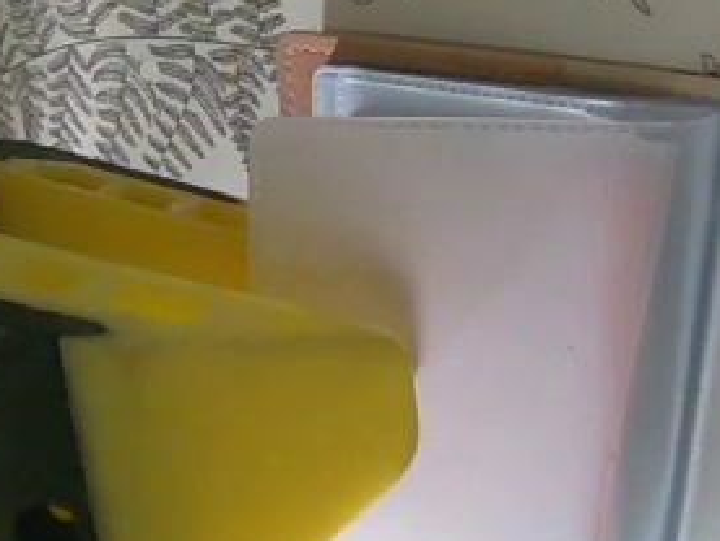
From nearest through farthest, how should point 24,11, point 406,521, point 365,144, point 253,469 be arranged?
point 253,469 → point 365,144 → point 406,521 → point 24,11

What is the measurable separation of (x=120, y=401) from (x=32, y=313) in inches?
0.45

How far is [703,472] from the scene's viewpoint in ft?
0.467

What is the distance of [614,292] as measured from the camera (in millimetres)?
137

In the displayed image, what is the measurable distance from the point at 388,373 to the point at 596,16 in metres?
0.070

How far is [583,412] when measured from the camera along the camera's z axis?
0.465ft

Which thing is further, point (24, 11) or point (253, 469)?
point (24, 11)

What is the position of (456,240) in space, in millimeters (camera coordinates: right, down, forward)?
(12, -4, 131)

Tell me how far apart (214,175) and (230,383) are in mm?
131

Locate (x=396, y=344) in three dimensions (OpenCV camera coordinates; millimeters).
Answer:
(4, 8, 109)

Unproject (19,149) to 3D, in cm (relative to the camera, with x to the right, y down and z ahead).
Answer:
(-5.1, -1.8, 14.9)

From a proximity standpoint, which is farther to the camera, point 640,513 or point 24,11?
point 24,11

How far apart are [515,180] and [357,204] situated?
21 mm

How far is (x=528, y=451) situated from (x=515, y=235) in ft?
0.104

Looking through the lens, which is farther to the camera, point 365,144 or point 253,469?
point 365,144

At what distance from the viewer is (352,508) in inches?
4.15

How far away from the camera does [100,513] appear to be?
0.088 meters

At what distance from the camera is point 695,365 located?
5.51 inches

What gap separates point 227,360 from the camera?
0.093m

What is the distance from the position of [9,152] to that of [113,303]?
6.2 cm

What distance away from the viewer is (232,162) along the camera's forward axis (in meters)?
0.213

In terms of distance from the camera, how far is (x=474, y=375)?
0.138 meters

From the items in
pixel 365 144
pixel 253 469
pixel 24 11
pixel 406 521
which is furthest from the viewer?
pixel 24 11
